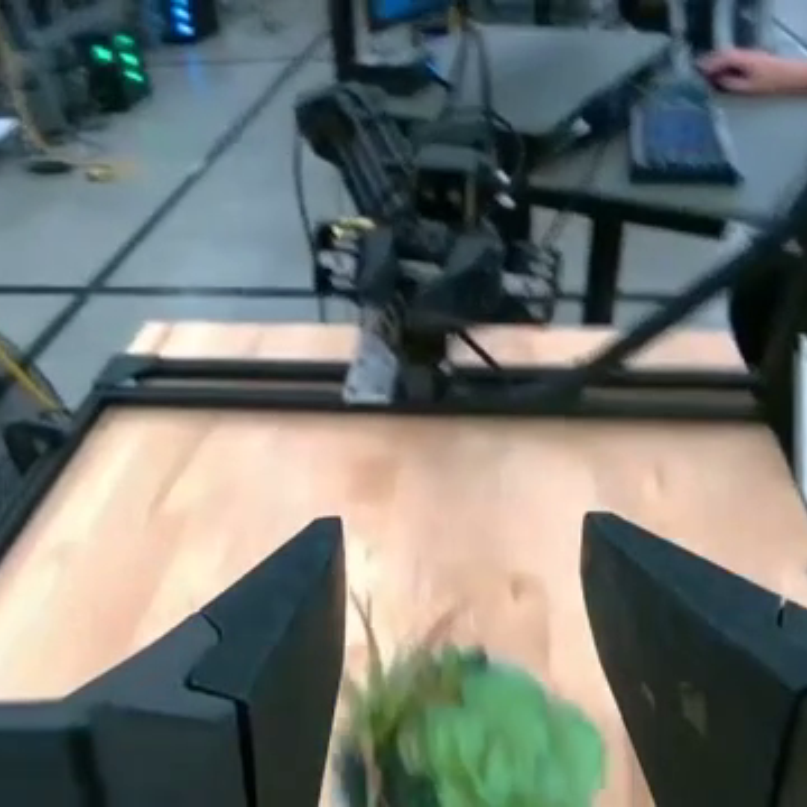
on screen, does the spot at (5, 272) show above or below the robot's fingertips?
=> above
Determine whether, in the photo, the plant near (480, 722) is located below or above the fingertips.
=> below
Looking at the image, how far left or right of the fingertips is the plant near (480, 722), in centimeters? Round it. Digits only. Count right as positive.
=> 3
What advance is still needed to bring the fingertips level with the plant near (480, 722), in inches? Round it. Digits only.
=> 7
